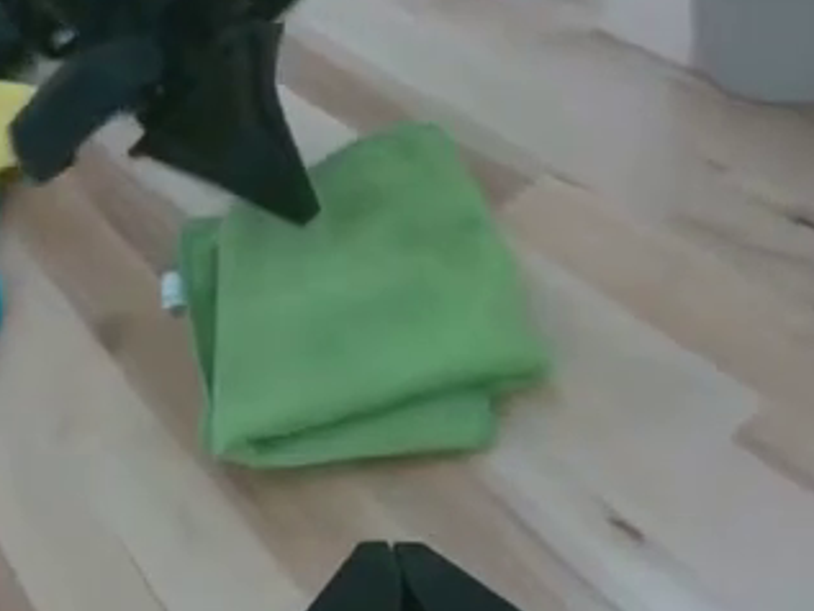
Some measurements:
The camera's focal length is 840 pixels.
How much distance separates the camera from the green towel at column 360, row 311? The green towel at column 360, row 311 sits about 0.348m away.
Would you mind estimating how wide the green towel at column 360, row 311 is? Maybe 0.146m.
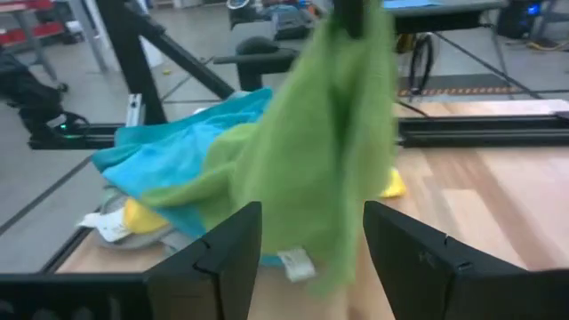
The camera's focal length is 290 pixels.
How much distance separates the camera from the small white label at column 299, row 267? The small white label at column 299, row 267 sits about 0.220m away.
Would you mind estimating how wide the small white label at column 299, row 267 is? Maybe 0.020m.
